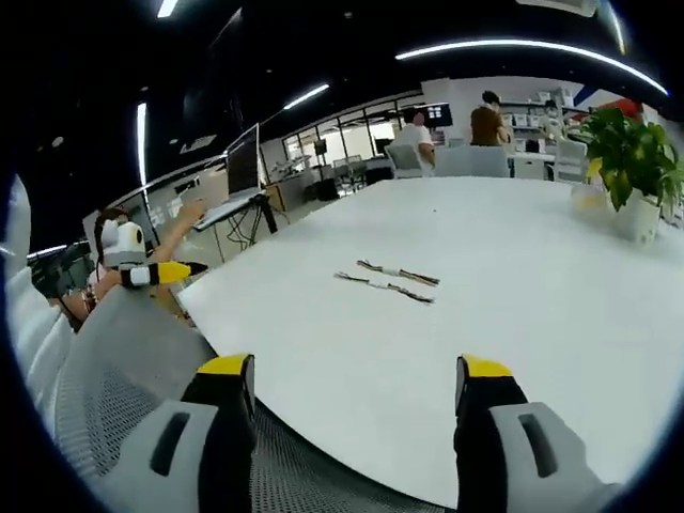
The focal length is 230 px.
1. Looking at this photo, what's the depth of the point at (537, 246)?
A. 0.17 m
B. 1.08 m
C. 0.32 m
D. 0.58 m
C
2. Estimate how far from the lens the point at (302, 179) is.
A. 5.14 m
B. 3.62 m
A
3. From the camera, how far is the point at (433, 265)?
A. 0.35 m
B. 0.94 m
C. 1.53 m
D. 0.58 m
A
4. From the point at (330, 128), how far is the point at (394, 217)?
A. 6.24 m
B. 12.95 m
A
